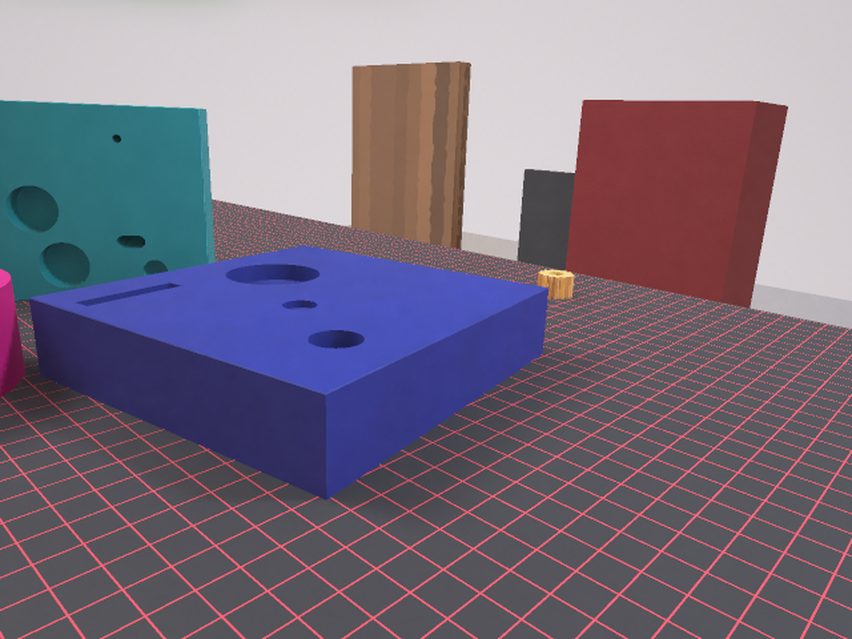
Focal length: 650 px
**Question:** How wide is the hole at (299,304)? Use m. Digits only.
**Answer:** 0.017

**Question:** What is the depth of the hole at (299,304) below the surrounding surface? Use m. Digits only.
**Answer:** 0.004

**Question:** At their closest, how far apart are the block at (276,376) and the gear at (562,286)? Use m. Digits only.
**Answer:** 0.123

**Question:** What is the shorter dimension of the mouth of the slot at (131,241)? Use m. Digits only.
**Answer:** 0.009

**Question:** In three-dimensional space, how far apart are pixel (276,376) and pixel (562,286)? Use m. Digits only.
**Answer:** 0.318

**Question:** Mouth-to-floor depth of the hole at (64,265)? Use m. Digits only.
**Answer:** 0.014

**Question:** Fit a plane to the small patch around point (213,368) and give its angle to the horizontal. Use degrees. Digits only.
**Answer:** 90

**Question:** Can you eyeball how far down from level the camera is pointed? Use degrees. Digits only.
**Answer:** 17

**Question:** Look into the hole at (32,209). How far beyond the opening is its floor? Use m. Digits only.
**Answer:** 0.020

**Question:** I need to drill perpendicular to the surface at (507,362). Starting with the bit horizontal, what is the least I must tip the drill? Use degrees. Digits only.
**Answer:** 0

